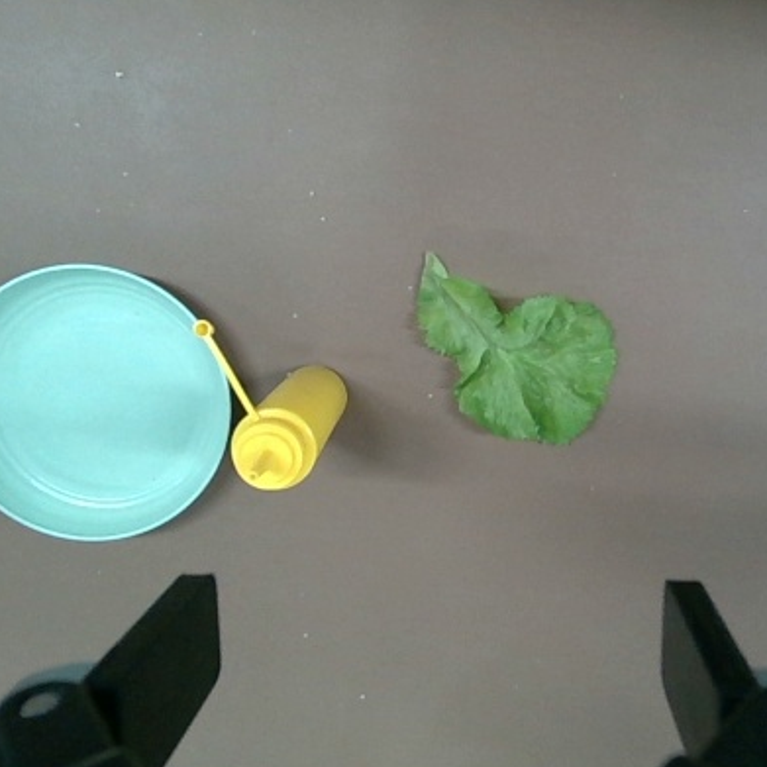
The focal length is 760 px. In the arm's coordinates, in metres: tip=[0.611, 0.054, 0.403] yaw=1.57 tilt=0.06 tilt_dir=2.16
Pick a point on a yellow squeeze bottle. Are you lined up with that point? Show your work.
Yellow squeeze bottle: at (281, 436)
Spot straight below the gripper: (450, 358)
Error right in the picture ≈ -0.092 m
Error up in the picture ≈ -0.021 m
Picture right, in the arm's axes = (cos(yaw), sin(yaw)) = (cos(1.57), sin(1.57)) = (0.001, 1.000)
Picture up, in the arm's axes = (-sin(yaw), cos(yaw)) = (-1.000, 0.001)
Move = error right × picture right + error up × picture up = -0.092 × (0.001, 1.000) + (-0.021) × (-1.000, 0.001) = (0.021, -0.092) m
Target = tip + move = (0.611, 0.054) + (0.021, -0.092) = (0.632, -0.038) m
Distance to move = √(0.021² + (-0.092)²) = 0.094 m
Lined up (within 0.02 m)? 0.094 ≥ 0.02, so no
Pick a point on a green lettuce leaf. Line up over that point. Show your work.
Green lettuce leaf: at (538, 361)
Spot straight below the gripper: (450, 358)
Error right in the picture ≈ 0.065 m
Error up in the picture ≈ -0.004 m
Picture right, in the arm's axes = (cos(yaw), sin(yaw)) = (cos(1.57), sin(1.57)) = (0.001, 1.000)
Picture up, in the arm's axes = (-sin(yaw), cos(yaw)) = (-1.000, 0.001)
Move = error right × picture right + error up × picture up = 0.065 × (0.001, 1.000) + (-0.004) × (-1.000, 0.001) = (0.004, 0.065) m
Target = tip + move = (0.611, 0.054) + (0.004, 0.065) = (0.615, 0.119) m
Distance to move = √(0.004² + 0.065²) = 0.065 m
Lined up to begin with (within 0.02 m)? 0.065 ≥ 0.02, so no
